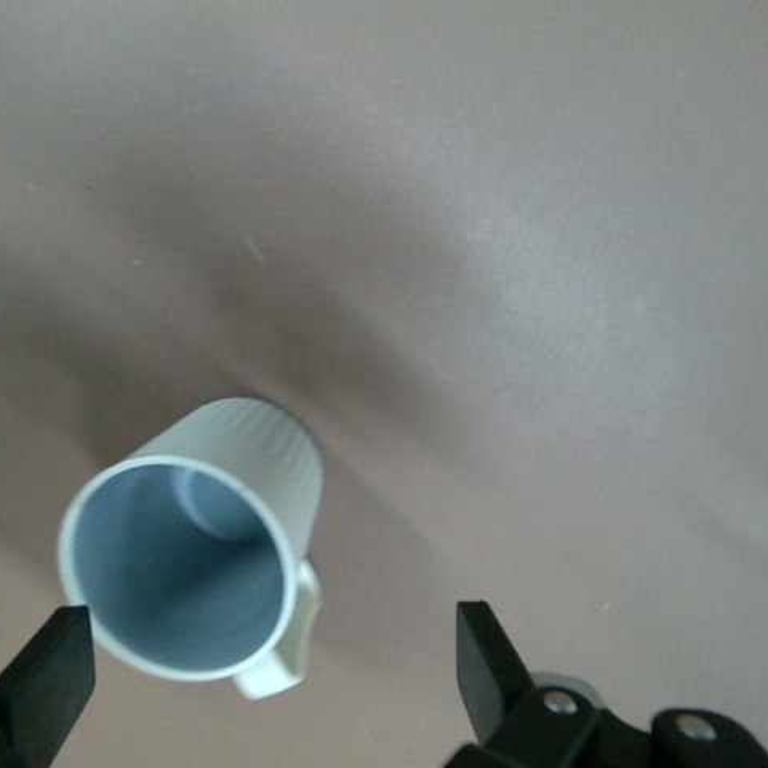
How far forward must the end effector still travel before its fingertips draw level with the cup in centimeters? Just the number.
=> 11.5
